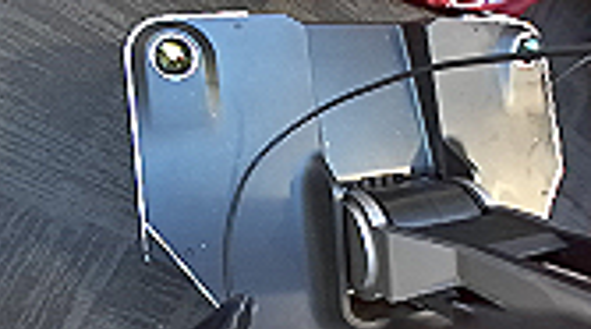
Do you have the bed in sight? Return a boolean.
False
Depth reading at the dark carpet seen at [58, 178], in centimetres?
62.4 cm.
